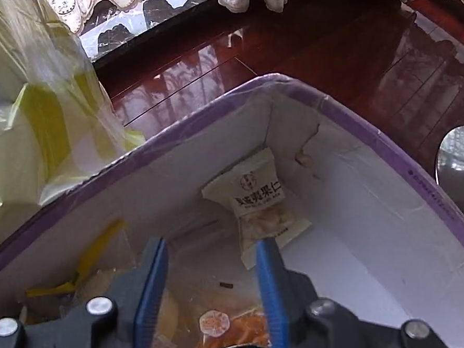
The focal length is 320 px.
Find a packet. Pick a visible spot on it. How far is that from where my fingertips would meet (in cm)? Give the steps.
Where the fingertips would meet: at (215, 253), depth ~ 12.9 cm
Packet: at (250, 189), depth ~ 24.5 cm
Ahead = object depth - fingertip depth = 24.5 - 12.9 = 11.6 cm
Right of the fingertips ~ 2.7 cm
Down from the fingertips ~ -1.8 cm
Total distance = sqrt(ahead**2 + right**2 + down**2) = sqrt(11.6**2 + 2.7**2 + (-1.8)**2) = 12.0 cm
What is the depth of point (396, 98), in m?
0.987
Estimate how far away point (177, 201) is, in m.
0.235
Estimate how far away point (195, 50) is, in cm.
105.6
